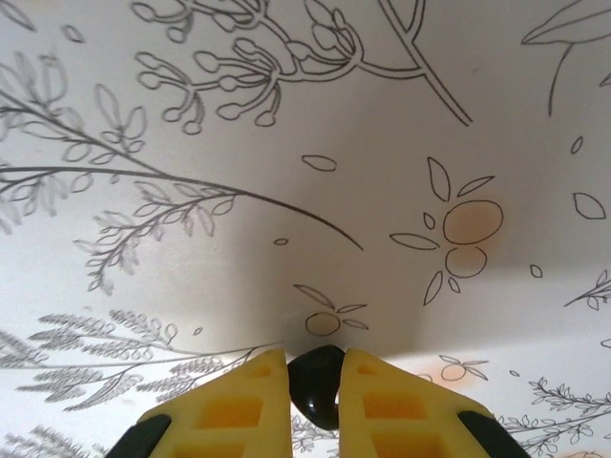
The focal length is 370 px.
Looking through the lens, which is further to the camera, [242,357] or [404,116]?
[242,357]

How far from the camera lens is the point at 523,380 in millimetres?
103

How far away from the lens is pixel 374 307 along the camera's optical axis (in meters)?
0.090

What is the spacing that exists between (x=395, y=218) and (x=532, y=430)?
8.9 centimetres

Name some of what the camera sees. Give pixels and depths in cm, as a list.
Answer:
- black bud (319, 375): 9.1 cm
- counter (286, 143): 7.1 cm

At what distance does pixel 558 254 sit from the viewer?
0.083 meters

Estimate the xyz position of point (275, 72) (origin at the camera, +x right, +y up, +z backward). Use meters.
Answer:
(-0.006, 0.027, -0.065)

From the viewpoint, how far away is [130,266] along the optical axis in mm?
85

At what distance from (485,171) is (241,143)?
4.9 centimetres

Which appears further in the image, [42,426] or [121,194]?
[42,426]

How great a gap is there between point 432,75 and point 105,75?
5.8 centimetres

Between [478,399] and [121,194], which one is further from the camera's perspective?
[478,399]

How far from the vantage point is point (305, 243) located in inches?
3.23

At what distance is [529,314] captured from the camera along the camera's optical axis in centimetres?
9.2

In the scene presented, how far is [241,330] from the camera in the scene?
9.4 centimetres

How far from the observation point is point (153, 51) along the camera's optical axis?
0.064 m

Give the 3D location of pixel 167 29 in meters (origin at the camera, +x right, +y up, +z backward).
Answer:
(-0.024, 0.034, -0.062)

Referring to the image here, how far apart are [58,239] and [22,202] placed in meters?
0.010
